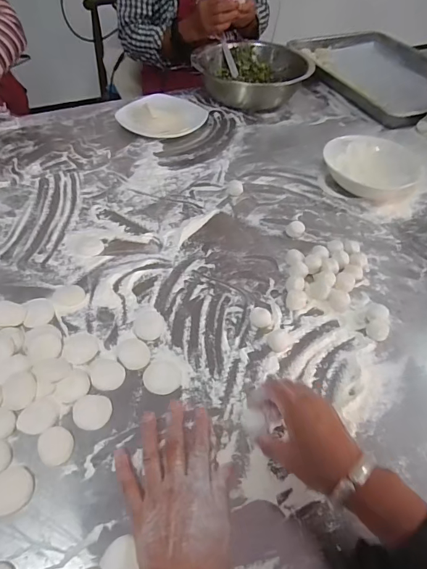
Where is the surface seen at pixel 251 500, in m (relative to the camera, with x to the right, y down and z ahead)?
(0.038, 0.213, 0.394)

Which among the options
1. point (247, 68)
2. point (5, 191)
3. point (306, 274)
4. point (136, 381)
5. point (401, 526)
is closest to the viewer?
point (401, 526)

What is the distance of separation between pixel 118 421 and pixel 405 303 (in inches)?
16.60

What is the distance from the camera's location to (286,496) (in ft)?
1.298

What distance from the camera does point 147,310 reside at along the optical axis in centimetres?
54.2

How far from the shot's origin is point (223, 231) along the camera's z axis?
0.658m

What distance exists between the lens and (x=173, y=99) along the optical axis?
0.915 meters

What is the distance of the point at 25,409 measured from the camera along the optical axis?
1.434 feet

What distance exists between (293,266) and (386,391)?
0.692ft

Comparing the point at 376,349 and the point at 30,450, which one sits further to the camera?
the point at 376,349

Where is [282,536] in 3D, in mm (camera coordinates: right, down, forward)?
(65, 237, 375)

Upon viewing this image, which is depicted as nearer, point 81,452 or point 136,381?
point 81,452

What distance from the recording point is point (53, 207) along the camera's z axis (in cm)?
68.3

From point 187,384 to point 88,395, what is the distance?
113mm

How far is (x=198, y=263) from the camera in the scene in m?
0.606

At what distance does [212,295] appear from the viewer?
56.5cm

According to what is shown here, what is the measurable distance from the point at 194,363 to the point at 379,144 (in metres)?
0.589

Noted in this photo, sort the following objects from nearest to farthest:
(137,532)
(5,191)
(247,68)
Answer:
(137,532), (5,191), (247,68)

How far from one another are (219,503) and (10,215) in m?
0.556

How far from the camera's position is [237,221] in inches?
26.70

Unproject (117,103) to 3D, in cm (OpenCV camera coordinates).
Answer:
(-23.0, -43.3, 95.6)

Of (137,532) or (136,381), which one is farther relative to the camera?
(136,381)

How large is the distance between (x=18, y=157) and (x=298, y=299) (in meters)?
0.620
